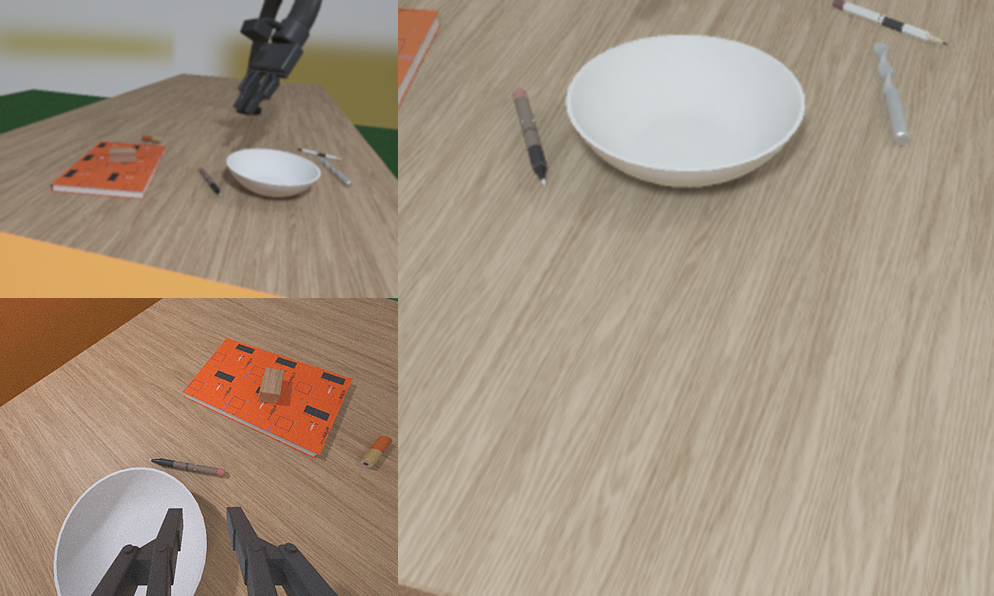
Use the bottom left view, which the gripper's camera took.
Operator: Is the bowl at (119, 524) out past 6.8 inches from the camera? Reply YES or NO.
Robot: YES.
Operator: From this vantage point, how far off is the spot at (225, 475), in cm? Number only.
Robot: 26.3
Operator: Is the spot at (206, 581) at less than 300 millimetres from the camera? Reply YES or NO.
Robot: YES.
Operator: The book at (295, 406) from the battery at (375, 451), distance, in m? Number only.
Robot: 0.114
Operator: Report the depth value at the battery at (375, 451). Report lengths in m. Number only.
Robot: 0.254
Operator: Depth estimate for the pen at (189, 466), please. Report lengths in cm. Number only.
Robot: 25.9
